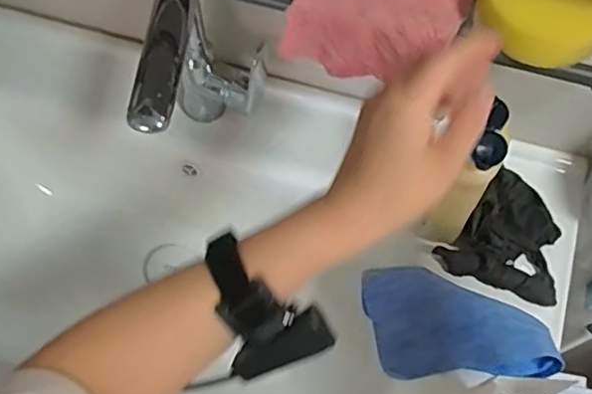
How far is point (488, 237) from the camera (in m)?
0.644
